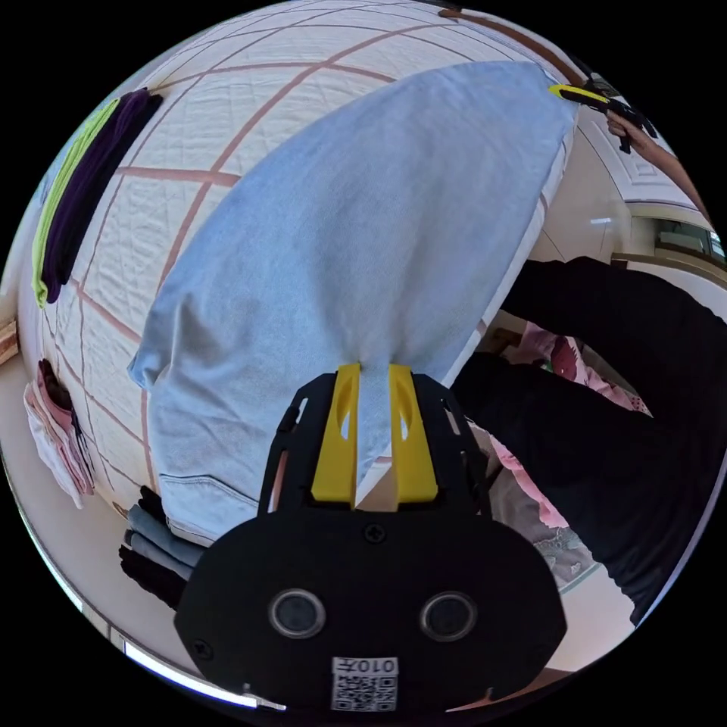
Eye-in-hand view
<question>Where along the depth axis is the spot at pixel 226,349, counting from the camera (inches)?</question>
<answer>~6.2in.</answer>
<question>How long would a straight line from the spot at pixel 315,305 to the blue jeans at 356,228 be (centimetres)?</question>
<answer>~7.0cm.</answer>
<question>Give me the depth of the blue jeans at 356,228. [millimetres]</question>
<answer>~144mm.</answer>
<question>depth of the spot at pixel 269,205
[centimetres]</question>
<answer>~11.9cm.</answer>
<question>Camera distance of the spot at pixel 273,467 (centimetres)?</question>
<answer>~6.9cm.</answer>
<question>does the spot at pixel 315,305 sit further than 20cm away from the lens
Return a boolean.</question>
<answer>False</answer>
